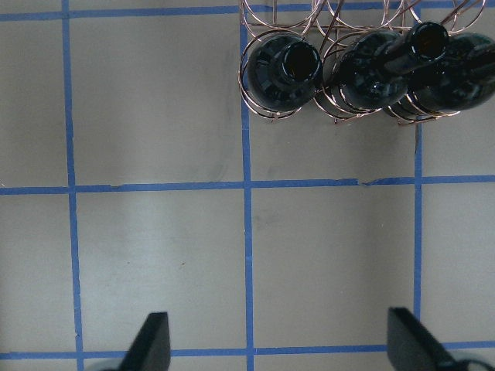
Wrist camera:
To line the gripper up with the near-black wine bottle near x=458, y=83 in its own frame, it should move 17.6 cm to the right and 13.6 cm up.
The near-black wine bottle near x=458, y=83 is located 28.3 cm from the end effector's fingertips.
